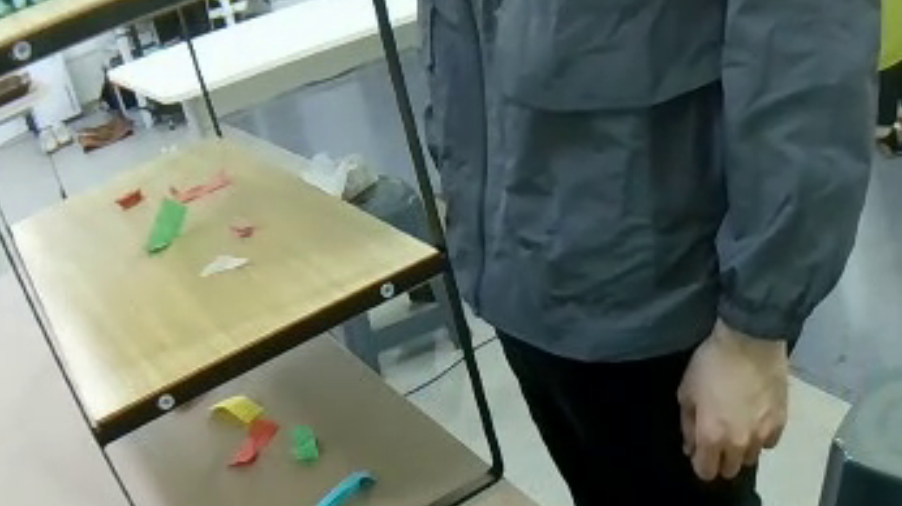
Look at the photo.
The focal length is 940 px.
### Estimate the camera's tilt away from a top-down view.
64°.

